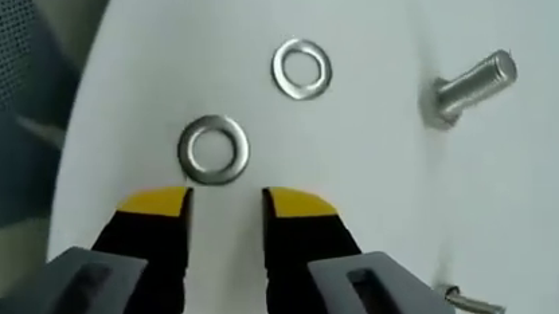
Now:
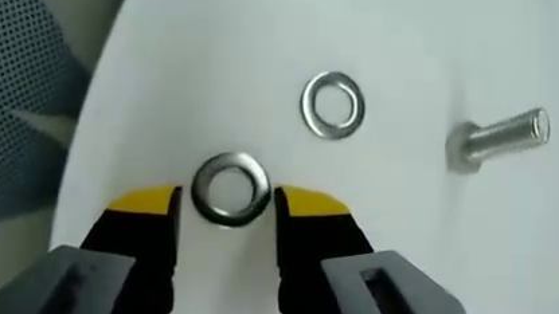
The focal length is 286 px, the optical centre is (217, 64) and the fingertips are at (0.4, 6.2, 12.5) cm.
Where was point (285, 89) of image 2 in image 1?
[257, 57]
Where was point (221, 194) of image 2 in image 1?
[203, 154]
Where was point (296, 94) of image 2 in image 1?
[267, 61]
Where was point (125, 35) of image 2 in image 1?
[113, 26]
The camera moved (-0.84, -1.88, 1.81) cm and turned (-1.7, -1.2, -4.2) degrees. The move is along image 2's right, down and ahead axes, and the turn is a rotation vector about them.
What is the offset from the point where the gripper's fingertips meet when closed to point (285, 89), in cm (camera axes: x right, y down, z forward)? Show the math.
Match in image 1: (257, 57)
Lens distortion: small
Corrected for the turn = (257, 57) rotated by (1.7, 1.2, 4.2) degrees = (264, 52)
Parallax in y = 52 - 89 = -37 px
Pixels from centre = 52 - 64 = -12 px
Depth = (focal length * move down - pixels from centre * move ahead) / parallax = (286 * (-1.88) - (-12) * 1.81) / (-37) = (-537.68 - (-21.72)) / (-37) = -515.96 / (-37) = 13.9 cm
Right of the camera = (x - centre x) * depth / focal length = (285 - 217) * 13.9 / 286 = 3.3 cm
Down from the camera = (y - centre y) * depth / focal length = (89 - 64) * 13.9 / 286 = 1.2 cm
From the fingertips = (right, down, depth) - fingertips = (3.3, 1.2, 13.9) - (0.4, 6.2, 12.5) = (2.9, -5.0, 1.4) cm
Between the fingers? no
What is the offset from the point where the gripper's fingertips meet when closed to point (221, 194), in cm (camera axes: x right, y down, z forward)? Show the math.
Match in image 1: (203, 154)
Lens distortion: too large to triangulate
Depth by eye: about 12.0 cm
Right of the camera: about 0.2 cm
Down from the camera: about 5.9 cm
From the fingertips = (right, down, depth) - fingertips = (0.2, 5.9, 12.0) - (0.4, 6.2, 12.5) = (-0.2, -0.3, -0.5) cm
Between the fingers? yes
